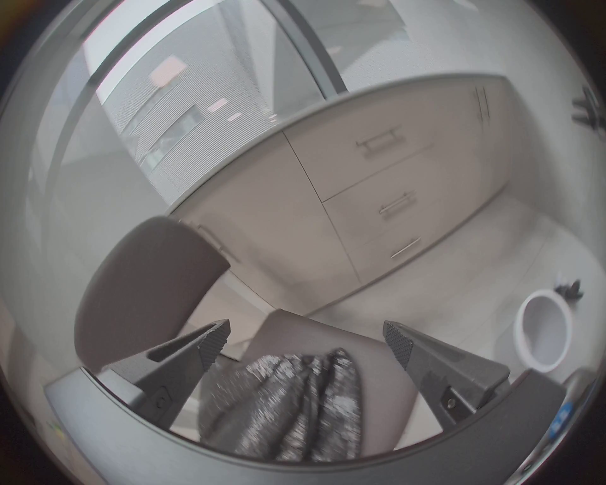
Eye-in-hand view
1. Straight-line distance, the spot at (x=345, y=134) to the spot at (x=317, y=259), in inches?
Approx. 15.5 inches
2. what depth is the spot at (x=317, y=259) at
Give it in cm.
Approx. 56.3 centimeters
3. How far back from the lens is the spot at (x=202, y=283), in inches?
Approx. 11.6 inches
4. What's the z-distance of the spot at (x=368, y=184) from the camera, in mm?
Approx. 446 millimeters
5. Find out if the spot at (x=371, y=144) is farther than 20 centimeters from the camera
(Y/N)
Y
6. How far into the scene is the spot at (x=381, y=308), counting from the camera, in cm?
Approx. 68.1 centimeters
